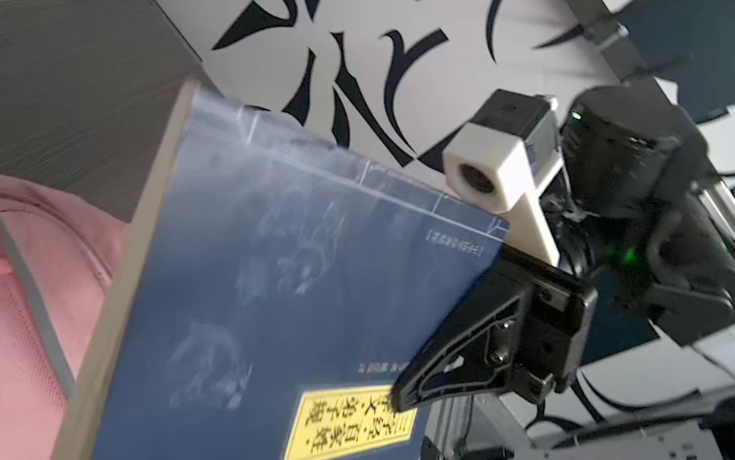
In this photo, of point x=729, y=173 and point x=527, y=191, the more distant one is point x=729, y=173.
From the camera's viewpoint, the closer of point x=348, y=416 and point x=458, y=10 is point x=348, y=416.
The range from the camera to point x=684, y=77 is 0.622 m.
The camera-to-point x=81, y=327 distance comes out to 0.354 m.
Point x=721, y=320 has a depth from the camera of 0.324 m.
